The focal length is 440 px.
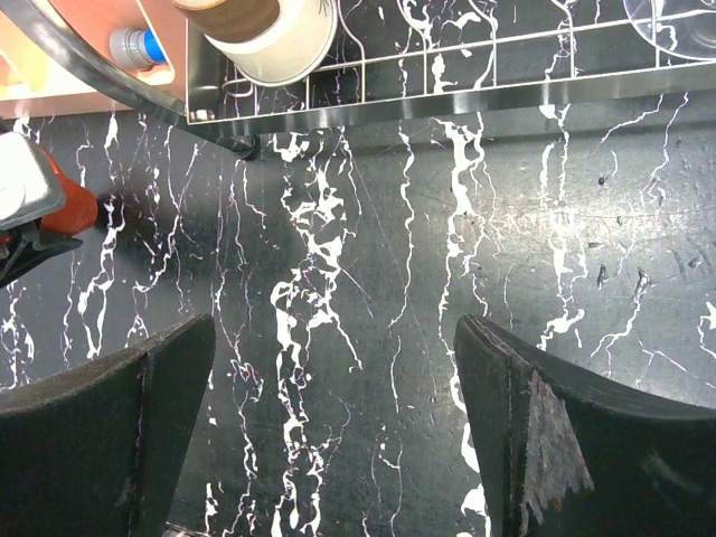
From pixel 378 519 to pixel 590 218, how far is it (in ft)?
0.810

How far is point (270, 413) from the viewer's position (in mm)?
341

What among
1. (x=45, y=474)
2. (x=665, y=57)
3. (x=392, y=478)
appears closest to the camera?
(x=45, y=474)

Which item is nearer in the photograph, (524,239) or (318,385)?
(524,239)

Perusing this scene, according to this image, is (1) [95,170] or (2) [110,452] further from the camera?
(1) [95,170]

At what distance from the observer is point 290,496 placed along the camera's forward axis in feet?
1.099

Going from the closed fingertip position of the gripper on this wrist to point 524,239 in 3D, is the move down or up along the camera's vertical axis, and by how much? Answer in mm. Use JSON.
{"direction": "up", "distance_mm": 37}

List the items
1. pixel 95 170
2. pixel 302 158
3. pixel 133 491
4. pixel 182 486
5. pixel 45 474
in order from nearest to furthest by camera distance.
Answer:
pixel 45 474, pixel 133 491, pixel 302 158, pixel 182 486, pixel 95 170

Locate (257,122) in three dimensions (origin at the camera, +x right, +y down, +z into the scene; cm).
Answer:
(-6.1, -9.1, 26.6)

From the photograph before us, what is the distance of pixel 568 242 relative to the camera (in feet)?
0.878

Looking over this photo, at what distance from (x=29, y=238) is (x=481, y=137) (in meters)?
0.302

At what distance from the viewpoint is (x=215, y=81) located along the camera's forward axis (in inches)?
11.81

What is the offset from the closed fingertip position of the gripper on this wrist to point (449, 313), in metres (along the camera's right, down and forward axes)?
(0.068, 0.011, 0.144)

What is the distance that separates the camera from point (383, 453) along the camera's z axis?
1.014 feet

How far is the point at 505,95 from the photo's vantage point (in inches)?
8.61

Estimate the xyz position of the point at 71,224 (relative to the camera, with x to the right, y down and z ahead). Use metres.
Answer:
(-0.243, -0.041, 0.369)

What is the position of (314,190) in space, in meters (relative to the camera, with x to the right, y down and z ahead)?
(-0.033, -0.061, 0.328)

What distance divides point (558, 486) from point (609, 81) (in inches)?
7.52

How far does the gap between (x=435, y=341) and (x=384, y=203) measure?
102 millimetres

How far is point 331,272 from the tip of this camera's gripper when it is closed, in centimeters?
17.5

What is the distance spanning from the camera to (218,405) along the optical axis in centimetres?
35.8

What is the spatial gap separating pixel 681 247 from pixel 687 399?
8.6cm

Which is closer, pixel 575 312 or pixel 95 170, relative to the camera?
pixel 575 312

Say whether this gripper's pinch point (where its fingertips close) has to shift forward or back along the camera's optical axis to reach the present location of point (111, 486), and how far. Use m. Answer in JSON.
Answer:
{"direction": "back", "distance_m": 0.066}

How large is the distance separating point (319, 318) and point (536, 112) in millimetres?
201

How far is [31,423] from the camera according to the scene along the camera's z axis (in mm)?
62

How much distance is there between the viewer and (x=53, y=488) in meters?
0.067
